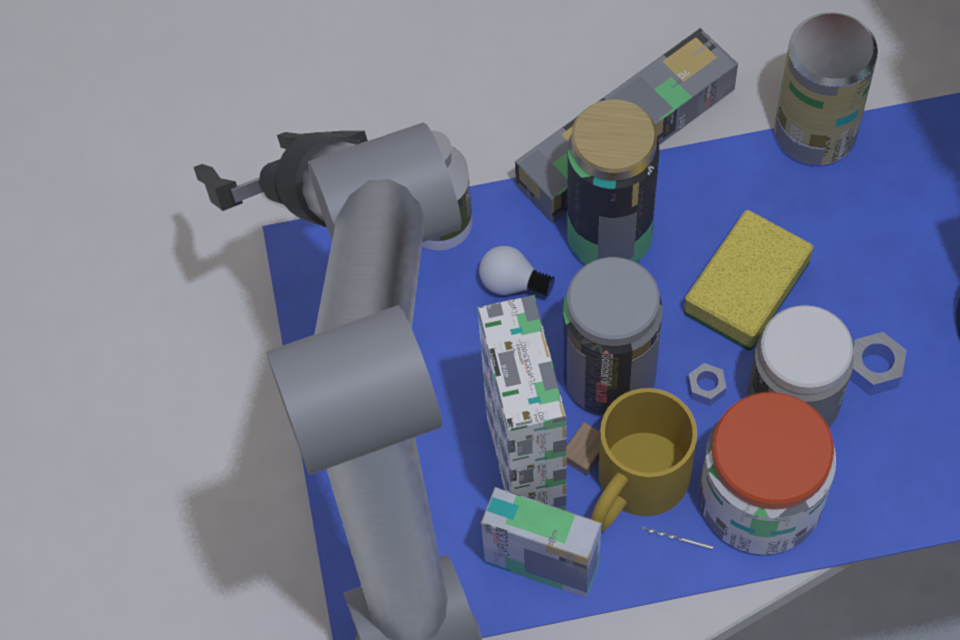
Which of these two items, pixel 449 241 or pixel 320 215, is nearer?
pixel 320 215

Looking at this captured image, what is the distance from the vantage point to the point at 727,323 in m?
1.470

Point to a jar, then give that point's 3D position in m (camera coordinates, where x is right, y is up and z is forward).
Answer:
(804,359), at (0.227, -0.028, 1.374)

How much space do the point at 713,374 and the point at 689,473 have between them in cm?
9.6

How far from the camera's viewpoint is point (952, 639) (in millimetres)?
2222

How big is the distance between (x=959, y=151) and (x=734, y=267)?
221 millimetres

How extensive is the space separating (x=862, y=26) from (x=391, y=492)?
1.965 feet

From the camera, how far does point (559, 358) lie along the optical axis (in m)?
1.491

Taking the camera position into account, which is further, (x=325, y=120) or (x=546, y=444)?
(x=325, y=120)

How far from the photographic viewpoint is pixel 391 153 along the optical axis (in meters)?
1.149

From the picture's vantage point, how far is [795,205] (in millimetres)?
1541

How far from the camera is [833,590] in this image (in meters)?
2.253

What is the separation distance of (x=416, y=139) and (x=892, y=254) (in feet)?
1.681

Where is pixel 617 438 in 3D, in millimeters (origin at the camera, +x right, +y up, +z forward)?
(101, -87, 1448)

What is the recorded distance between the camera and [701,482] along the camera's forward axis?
141.0cm

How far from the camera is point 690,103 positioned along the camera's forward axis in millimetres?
1550

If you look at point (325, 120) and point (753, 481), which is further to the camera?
point (325, 120)

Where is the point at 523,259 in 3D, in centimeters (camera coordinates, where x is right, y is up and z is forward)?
(3.3, 4.6, 149.6)
